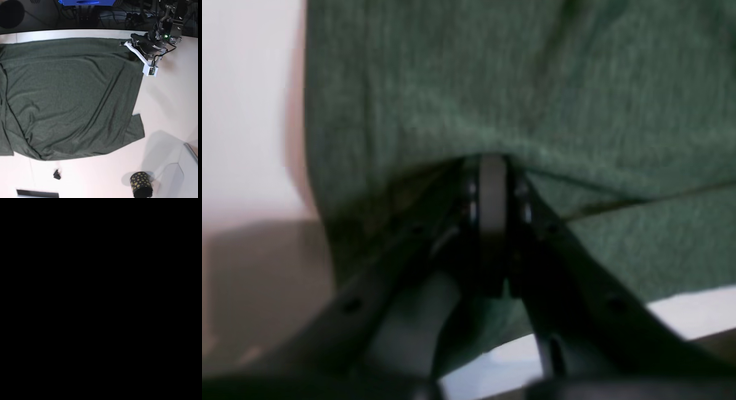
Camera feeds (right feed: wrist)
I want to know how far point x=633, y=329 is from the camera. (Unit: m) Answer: 0.057 meters from the camera.
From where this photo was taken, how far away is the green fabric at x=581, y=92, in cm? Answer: Looks like 12.2 centimeters.
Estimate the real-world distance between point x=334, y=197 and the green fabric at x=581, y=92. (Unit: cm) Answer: Looks like 9.6 centimeters.
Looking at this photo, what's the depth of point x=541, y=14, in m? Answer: Depth: 0.113 meters.
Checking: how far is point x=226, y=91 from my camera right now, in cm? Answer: It's about 10.5 centimeters away.
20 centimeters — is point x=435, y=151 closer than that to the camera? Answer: Yes.
